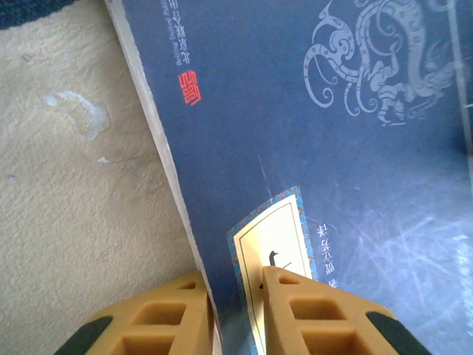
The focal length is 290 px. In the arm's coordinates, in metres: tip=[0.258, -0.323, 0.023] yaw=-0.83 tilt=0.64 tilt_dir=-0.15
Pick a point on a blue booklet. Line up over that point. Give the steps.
Blue booklet: at (309, 121)
Going straight down, the gripper lands at: (235, 280)
Offset right in the picture ≈ 0.026 m
Offset up in the picture ≈ 0.052 m
Picture right, in the arm's axes = (cos(yaw), sin(yaw)) = (cos(-0.83), sin(-0.83)) = (0.675, -0.738)
Picture up, in the arm's axes = (-sin(yaw), cos(yaw)) = (0.738, 0.675)
Move = offset right × picture right + offset up × picture up = 0.026 × (0.675, -0.738) + 0.052 × (0.738, 0.675) = (0.056, 0.016) m
Target = tip + move = (0.258, -0.323) + (0.056, 0.016) = (0.314, -0.307) m
Length of the move = √(0.056² + 0.016²) = 0.058 m
Lined up before the move (within 0.02 m)? 0.058 ≥ 0.02, so no
